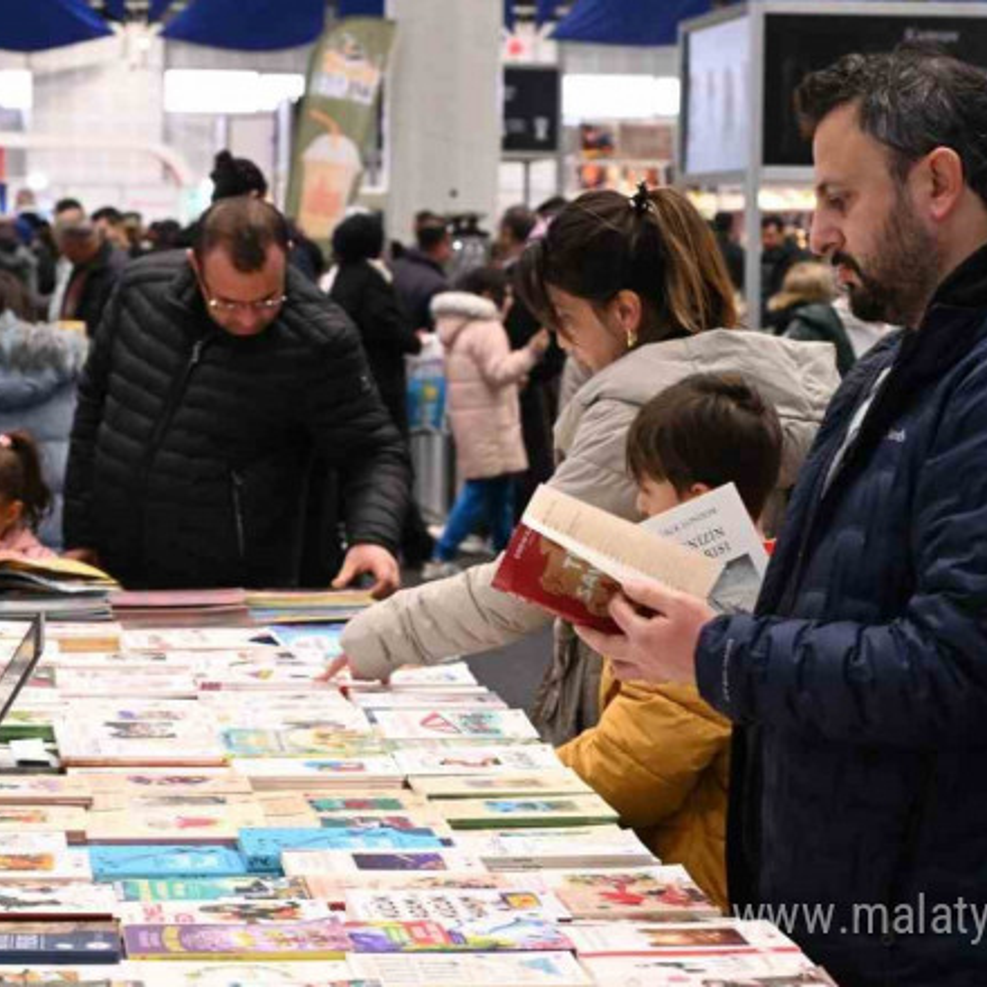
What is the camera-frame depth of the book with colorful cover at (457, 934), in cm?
217.6
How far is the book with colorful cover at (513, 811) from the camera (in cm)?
267.2
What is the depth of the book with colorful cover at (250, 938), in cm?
214.5
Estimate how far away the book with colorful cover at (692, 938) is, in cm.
219.9
